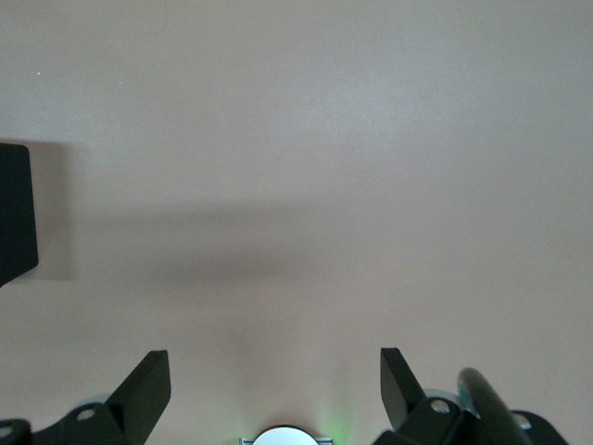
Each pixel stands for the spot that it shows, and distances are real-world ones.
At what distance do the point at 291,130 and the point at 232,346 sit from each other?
422 mm

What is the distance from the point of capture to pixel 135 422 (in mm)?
119

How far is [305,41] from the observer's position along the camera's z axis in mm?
577

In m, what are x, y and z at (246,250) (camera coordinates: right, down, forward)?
(-0.094, 0.049, 0.654)

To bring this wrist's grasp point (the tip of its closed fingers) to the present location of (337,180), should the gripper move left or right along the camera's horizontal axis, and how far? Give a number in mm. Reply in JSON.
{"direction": "right", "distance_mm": 78}

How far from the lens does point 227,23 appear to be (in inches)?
22.69

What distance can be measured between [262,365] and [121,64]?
0.600 metres

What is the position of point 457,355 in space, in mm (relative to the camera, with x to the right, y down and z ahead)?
(301, 250, 678)

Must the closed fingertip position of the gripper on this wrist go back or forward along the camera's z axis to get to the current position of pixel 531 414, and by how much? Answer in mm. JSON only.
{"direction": "back", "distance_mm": 68}

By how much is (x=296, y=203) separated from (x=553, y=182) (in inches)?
17.31

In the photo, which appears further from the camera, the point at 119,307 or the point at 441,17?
the point at 119,307

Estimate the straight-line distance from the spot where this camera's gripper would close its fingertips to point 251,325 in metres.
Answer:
0.543

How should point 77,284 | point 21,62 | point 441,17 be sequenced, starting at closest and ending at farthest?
point 441,17
point 21,62
point 77,284

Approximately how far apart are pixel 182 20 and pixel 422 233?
0.538m

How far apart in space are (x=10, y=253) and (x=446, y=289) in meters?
0.764

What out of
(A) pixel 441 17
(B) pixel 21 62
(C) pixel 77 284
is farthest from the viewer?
(C) pixel 77 284

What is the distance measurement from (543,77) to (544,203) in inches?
8.15

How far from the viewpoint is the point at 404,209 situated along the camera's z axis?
62.6 centimetres

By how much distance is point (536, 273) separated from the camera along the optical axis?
25.13 inches

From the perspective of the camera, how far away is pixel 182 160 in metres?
0.625

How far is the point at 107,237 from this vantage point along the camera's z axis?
0.660m

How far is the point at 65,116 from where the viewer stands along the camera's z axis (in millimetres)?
618

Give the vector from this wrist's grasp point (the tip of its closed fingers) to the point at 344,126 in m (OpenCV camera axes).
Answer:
(0.087, -0.223, 0.438)

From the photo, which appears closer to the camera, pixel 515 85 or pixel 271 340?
pixel 515 85

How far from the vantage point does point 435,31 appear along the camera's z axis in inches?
22.26

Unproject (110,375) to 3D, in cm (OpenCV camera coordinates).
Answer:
(-38.2, 30.8, 72.1)

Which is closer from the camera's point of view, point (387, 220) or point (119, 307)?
point (387, 220)
